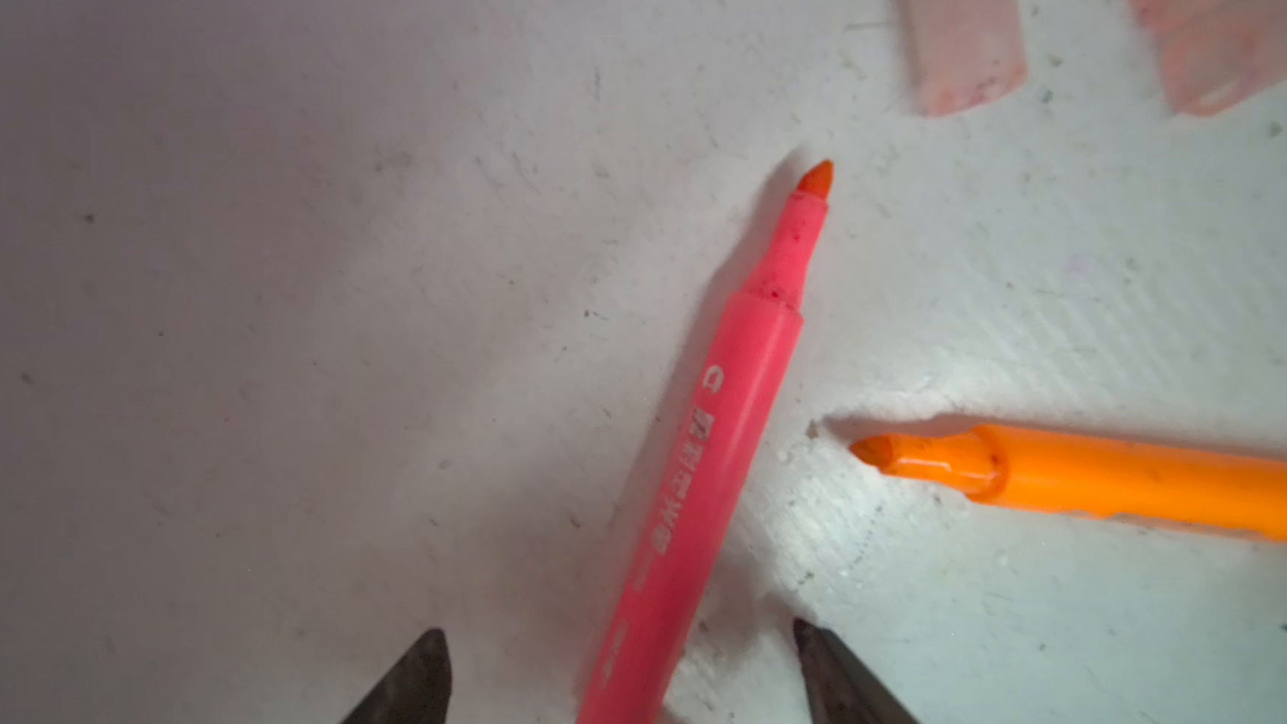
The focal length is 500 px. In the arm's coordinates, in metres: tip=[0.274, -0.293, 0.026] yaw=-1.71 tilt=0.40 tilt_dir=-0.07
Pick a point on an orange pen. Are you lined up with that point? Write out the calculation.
Orange pen: pixel (1021, 468)
Spot straight below the gripper: (624, 650)
Gap right in the picture ~ 0.073 m
Gap up in the picture ~ 0.035 m
Picture right, in the arm's axes = (cos(yaw), sin(yaw)) = (cos(-1.71), sin(-1.71)) = (-0.139, -0.990)
Picture up, in the arm's axes = (-sin(yaw), cos(yaw)) = (0.990, -0.139)
Move = gap right * picture right + gap up * picture up = 0.073 * (-0.139, -0.990) + 0.035 * (0.990, -0.139) = (0.025, -0.077) m
Target = tip + move = (0.274, -0.293) + (0.025, -0.077) = (0.299, -0.370) m
Distance to move = sqrt(0.025**2 + (-0.077)**2) = 0.081 m
Lined up (within 0.02 m)? 0.081 >= 0.02, so no
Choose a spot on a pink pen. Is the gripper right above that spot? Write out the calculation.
Pink pen: pixel (743, 372)
Spot straight below the gripper: (624, 650)
Gap right in the picture ~ 0.022 m
Gap up in the picture ~ 0.052 m
Picture right, in the arm's axes = (cos(yaw), sin(yaw)) = (cos(-1.71), sin(-1.71)) = (-0.139, -0.990)
Picture up, in the arm's axes = (-sin(yaw), cos(yaw)) = (0.990, -0.139)
Move = gap right * picture right + gap up * picture up = 0.022 * (-0.139, -0.990) + 0.052 * (0.990, -0.139) = (0.048, -0.029) m
Target = tip + move = (0.274, -0.293) + (0.048, -0.029) = (0.322, -0.322) m
Distance to move = sqrt(0.048**2 + (-0.029)**2) = 0.056 m
Lined up (within 0.02 m)? 0.056 >= 0.02, so no
